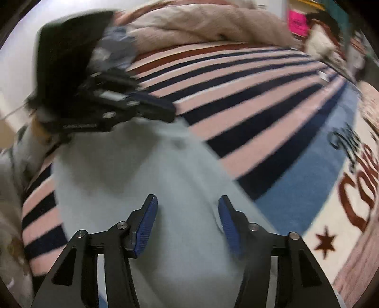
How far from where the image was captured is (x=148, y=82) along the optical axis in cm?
29.7

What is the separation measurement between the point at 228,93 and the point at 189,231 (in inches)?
8.99

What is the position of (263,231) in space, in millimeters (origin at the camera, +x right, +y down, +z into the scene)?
(46, 41, 70)

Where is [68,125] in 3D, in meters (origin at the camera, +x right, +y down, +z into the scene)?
(-0.096, -0.029, 0.087)

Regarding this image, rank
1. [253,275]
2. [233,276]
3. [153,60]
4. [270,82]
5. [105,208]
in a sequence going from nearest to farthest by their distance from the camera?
[253,275] → [233,276] → [105,208] → [270,82] → [153,60]

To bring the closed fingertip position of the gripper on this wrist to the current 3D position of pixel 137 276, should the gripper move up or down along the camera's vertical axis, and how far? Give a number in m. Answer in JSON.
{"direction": "down", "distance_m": 0.071}

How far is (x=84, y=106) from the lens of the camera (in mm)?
99

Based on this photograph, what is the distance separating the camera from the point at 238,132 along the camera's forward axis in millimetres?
179

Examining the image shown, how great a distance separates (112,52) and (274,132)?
1.788 feet

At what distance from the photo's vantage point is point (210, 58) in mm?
348

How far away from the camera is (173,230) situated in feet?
0.40

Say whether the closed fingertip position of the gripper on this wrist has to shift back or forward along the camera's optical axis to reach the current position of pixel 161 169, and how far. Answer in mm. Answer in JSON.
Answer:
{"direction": "forward", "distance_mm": 27}

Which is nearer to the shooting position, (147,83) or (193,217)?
(193,217)

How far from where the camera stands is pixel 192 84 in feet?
0.86

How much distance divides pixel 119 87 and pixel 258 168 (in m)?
0.18

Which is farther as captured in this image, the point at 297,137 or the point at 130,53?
the point at 130,53

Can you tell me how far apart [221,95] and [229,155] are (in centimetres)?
12.9

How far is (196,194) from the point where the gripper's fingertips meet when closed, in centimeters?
1.2

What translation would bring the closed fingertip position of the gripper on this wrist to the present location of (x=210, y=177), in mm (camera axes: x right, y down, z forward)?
(23, -20, 16)

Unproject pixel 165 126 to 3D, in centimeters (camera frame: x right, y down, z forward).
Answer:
(-2.7, -4.7, 19.4)

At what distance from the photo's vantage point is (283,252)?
0.06 m

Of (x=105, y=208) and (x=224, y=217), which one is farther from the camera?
(x=105, y=208)

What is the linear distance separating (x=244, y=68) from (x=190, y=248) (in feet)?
1.27

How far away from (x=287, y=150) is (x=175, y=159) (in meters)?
0.14

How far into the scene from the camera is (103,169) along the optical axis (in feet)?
0.56

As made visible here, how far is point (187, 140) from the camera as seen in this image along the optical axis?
0.17 meters

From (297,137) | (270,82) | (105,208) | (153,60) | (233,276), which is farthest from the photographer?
(153,60)
